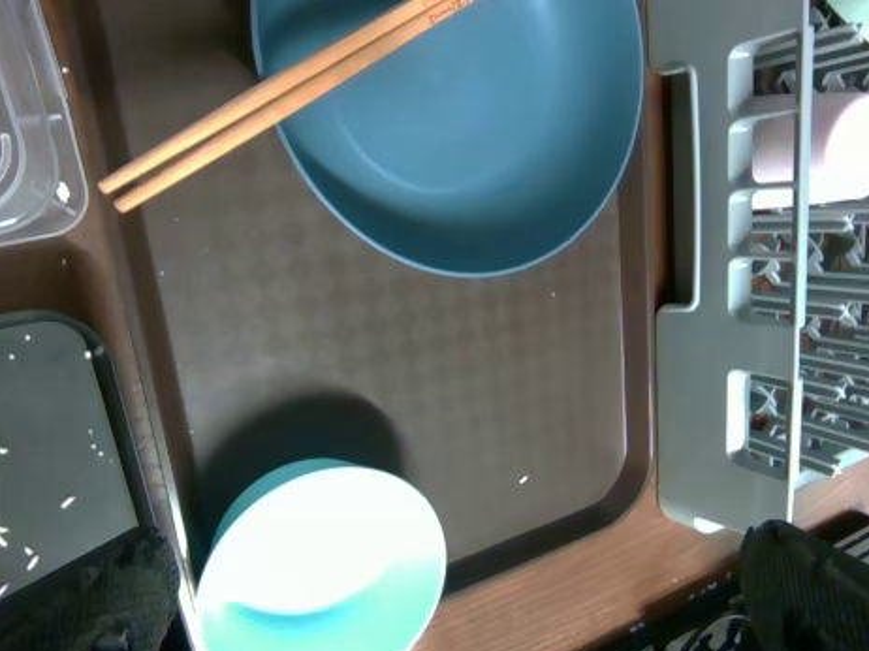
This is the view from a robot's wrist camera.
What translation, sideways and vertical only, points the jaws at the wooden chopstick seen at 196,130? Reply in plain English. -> 9.4 cm to the left and 4.3 cm up to line up with the wooden chopstick seen at 196,130.
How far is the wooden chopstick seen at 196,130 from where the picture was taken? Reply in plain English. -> The wooden chopstick seen at 196,130 sits about 22.2 cm away.
